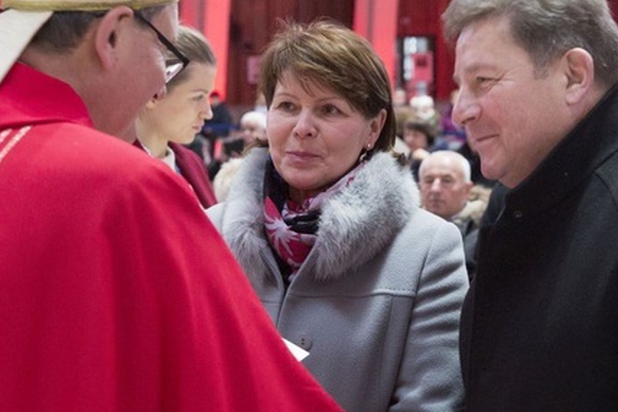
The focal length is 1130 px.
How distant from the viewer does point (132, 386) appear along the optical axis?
143 centimetres

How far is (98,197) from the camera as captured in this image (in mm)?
1422

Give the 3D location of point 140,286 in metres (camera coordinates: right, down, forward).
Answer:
(-0.21, 0.10, 1.43)

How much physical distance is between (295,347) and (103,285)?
1.93 feet

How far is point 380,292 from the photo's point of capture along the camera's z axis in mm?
2154

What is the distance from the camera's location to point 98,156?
1444 mm

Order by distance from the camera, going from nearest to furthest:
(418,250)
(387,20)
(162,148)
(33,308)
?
(33,308)
(418,250)
(162,148)
(387,20)

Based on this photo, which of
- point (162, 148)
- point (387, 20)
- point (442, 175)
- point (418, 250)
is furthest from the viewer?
point (387, 20)

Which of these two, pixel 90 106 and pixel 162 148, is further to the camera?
pixel 162 148

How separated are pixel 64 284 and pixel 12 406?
0.16 metres

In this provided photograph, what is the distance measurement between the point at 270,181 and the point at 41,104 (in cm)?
97

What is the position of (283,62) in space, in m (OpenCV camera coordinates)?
(-0.05, -0.30, 2.35)

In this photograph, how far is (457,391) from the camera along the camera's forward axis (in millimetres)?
2118

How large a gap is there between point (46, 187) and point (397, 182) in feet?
3.18

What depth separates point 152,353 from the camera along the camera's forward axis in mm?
1436

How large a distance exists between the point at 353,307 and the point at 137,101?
718 millimetres

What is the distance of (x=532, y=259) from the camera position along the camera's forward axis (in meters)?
1.65

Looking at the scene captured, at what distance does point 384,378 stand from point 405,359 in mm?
57

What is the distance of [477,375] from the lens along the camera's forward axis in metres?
1.73

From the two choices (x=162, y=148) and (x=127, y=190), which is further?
(x=162, y=148)

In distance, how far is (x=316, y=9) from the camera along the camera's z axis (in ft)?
61.4

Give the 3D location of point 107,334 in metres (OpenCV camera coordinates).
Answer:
(-0.25, 0.16, 1.41)

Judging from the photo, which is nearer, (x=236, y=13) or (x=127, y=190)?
(x=127, y=190)
